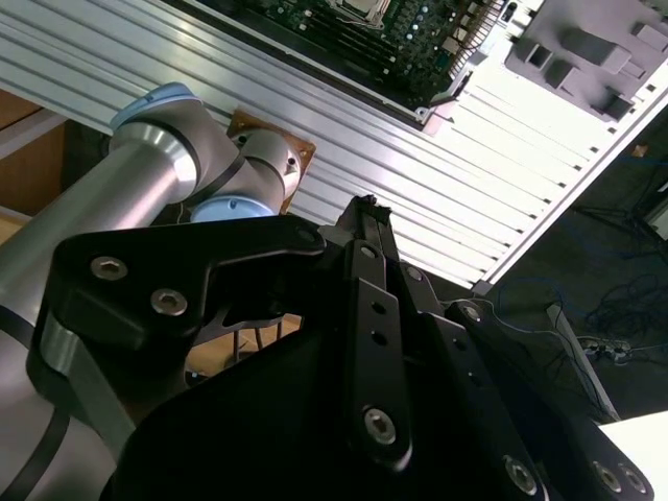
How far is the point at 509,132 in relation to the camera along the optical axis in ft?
2.39

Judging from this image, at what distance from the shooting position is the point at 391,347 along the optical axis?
0.09 meters

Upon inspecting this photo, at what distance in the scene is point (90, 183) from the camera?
43.9cm

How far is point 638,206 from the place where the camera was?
5.499 feet

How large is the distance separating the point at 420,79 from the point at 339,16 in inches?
6.23

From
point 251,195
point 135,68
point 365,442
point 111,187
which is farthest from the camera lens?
point 135,68

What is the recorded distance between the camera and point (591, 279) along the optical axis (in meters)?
1.95

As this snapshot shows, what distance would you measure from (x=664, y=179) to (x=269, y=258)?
6.745 feet

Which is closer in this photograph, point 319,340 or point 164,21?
point 319,340

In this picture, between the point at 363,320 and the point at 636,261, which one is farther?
the point at 636,261

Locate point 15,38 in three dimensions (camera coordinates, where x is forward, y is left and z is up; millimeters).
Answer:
(684, 531, 349)

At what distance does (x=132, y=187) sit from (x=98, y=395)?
0.43 metres

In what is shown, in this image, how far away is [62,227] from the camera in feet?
1.26

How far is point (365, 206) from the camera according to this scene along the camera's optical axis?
0.16 m

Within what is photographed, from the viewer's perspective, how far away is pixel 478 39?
540 millimetres

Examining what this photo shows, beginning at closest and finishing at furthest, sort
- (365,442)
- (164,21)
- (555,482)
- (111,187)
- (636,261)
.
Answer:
(365,442), (555,482), (111,187), (164,21), (636,261)

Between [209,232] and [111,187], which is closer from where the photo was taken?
[209,232]

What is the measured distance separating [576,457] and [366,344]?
48mm

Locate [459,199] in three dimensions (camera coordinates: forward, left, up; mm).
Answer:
(816, -251, 93)

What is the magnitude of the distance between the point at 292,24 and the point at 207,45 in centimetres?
15.5

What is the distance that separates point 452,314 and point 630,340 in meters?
2.63

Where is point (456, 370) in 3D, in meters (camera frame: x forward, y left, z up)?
(0.086, -0.026, -0.026)

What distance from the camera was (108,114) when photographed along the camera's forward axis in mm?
754
